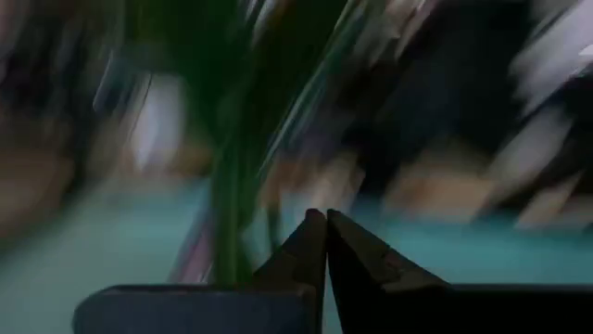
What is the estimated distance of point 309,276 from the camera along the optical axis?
61 millimetres

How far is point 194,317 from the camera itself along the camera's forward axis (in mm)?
36

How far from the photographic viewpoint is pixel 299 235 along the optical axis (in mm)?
83

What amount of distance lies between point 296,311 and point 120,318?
0.069 ft

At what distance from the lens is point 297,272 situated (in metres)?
0.063

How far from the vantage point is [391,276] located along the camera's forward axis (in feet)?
0.200

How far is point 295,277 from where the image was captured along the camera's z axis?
0.198 ft

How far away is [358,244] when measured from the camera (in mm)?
76

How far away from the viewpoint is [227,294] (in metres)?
0.035

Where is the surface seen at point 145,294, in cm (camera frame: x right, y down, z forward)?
(-1.8, 1.4, 3.5)

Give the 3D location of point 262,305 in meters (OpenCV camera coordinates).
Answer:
(-0.004, 0.016, 0.035)

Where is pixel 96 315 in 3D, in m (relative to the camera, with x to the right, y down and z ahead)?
(-0.024, 0.018, 0.036)

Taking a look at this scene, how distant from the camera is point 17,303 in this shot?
0.272 m
